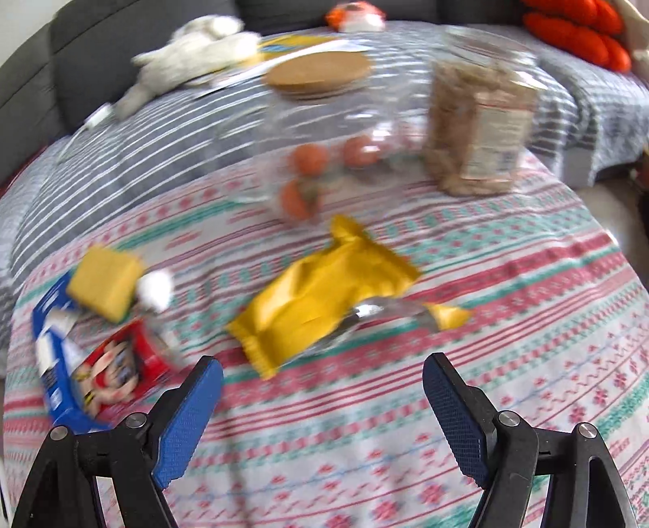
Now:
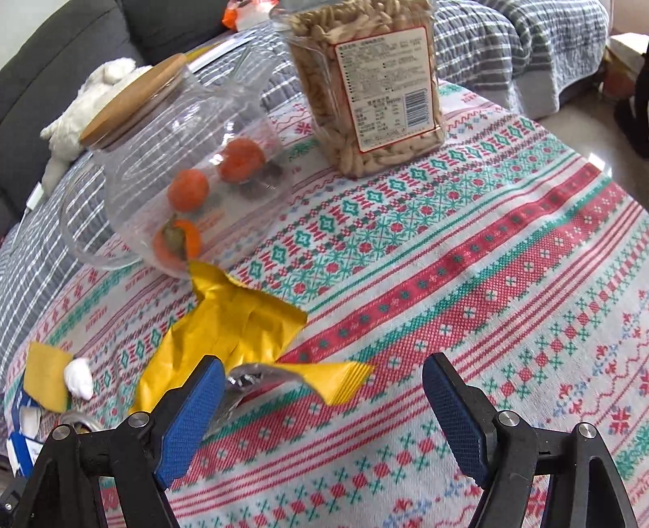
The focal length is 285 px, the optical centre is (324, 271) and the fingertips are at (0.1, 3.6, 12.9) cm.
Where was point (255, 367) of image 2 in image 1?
[386, 299]
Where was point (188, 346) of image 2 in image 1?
[314, 278]
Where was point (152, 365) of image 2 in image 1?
[270, 288]
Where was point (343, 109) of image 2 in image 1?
[463, 146]
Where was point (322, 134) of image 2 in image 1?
[433, 155]
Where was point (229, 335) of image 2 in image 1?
[353, 278]
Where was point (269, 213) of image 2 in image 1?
[381, 199]
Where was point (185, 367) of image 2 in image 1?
[305, 295]
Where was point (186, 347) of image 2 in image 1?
[312, 278]
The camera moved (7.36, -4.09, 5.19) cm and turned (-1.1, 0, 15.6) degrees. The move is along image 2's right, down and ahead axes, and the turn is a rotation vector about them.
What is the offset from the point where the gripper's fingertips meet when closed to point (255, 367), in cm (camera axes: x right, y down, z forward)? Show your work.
In image 1: (386, 299)
Lens distortion: small
Without the rotation = (386, 299) rotated by (1.1, 0, -15.6) degrees = (390, 276)
Disparity in x = 390 - 255 = 135 px
Pixels from centre = 390 - 324 = 66 px
Depth = (focal length · move right - pixels from centre · move ahead) / disparity = (285 · 7.36 - 66 · 5.19) / 135 = (2097.6 - 342.54) / 135 = 1755.06 / 135 = 13.0 cm
Right of the camera ≈ -3.3 cm
Down from the camera ≈ 4.7 cm
Offset = (right, down, depth) - fingertips = (-3.3, 4.7, 13.0) - (0.1, 3.6, 12.9) = (-3.4, 1.1, 0.1) cm
If I closed now, would that point be between the fingertips? maybe
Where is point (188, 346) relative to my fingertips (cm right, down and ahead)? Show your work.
In image 1: (314, 278)
Lens distortion: too large to triangulate
Estimated depth ≈ 14.4 cm
Right of the camera ≈ -7.7 cm
Down from the camera ≈ 4.3 cm
Offset = (right, down, depth) - fingertips = (-7.7, 4.3, 14.4) - (0.1, 3.6, 12.9) = (-7.8, 0.7, 1.5) cm
If I closed now, would that point be between the fingertips? no
